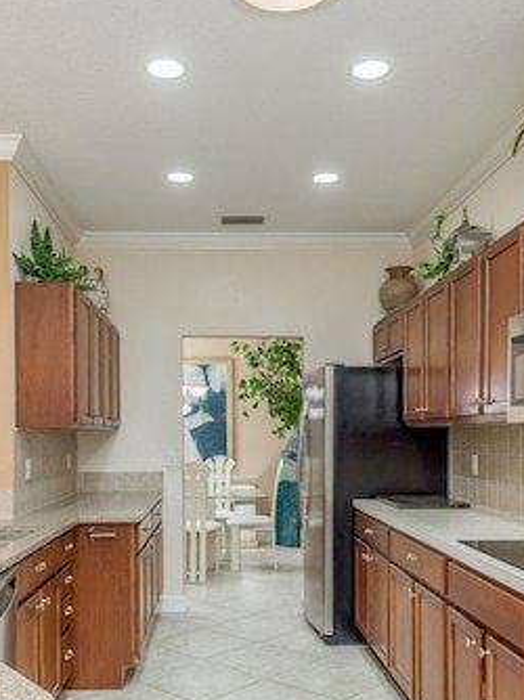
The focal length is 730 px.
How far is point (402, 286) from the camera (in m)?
5.090
